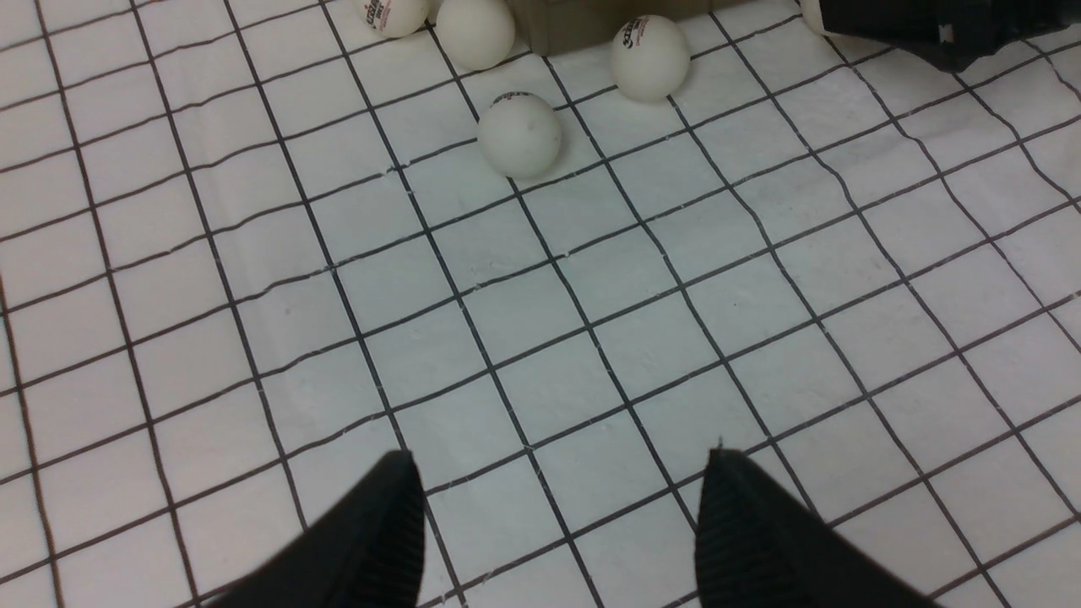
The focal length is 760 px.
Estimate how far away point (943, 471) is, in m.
0.321
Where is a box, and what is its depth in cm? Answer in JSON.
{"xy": [564, 26], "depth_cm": 38.1}
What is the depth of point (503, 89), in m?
0.401
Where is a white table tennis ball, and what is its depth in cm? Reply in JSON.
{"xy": [651, 49], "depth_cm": 36.7}
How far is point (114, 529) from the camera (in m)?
0.311
